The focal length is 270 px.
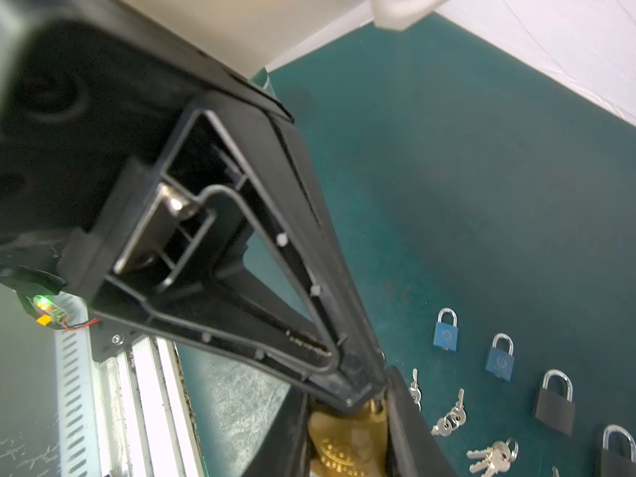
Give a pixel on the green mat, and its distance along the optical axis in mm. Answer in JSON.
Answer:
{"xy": [490, 186], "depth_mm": 364}

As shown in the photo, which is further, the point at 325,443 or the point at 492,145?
the point at 492,145

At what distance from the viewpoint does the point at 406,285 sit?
329 millimetres

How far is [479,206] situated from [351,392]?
365mm

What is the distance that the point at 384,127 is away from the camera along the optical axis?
452mm

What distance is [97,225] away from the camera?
70mm

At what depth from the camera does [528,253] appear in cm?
31.3

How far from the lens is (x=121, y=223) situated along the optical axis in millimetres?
67

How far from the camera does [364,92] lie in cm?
50.3

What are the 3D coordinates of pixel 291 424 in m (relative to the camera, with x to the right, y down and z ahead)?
(-0.006, 0.046, 0.074)

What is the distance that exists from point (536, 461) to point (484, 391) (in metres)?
0.064

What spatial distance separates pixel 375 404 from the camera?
0.076 meters

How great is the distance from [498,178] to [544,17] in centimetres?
30.2

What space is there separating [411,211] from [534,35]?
40.7cm

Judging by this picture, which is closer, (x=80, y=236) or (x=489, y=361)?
(x=80, y=236)

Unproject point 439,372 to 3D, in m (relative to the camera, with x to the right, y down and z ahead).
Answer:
(0.133, 0.136, 0.282)

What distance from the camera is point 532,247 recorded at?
0.315m

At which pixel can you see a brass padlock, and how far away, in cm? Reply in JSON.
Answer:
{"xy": [341, 448], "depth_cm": 7.2}

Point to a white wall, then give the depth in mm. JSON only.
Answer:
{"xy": [614, 62], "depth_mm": 352}

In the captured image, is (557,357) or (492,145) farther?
(492,145)
